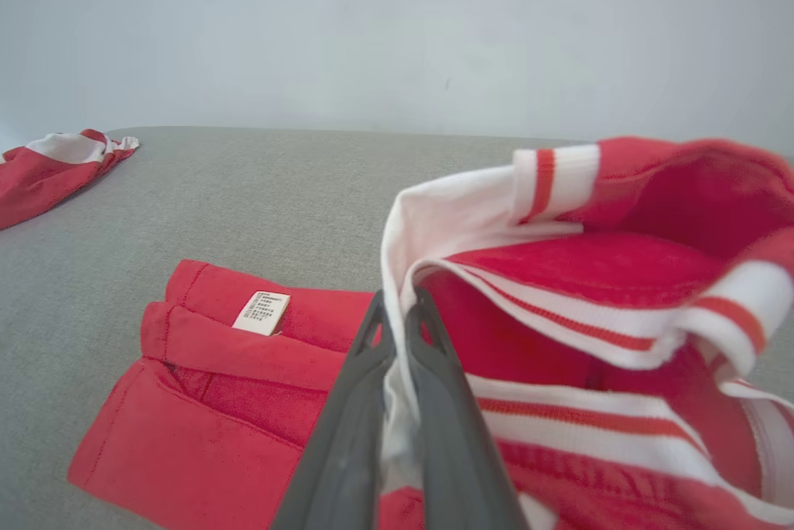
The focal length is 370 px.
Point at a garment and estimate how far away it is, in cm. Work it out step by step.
Position in the image: (11, 189)
Endpoints: (32, 142), (57, 203)
Apparent size = sqrt((57 - 32)**2 + (203 - 142)**2) = 66 px
True size ~ 6.6 cm
Depth = focal length * true size / apparent size = 370 * 6.6 / 66 = 37.0 cm
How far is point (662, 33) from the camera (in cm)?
40.8
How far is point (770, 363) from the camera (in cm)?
20.3
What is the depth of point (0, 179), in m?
0.367
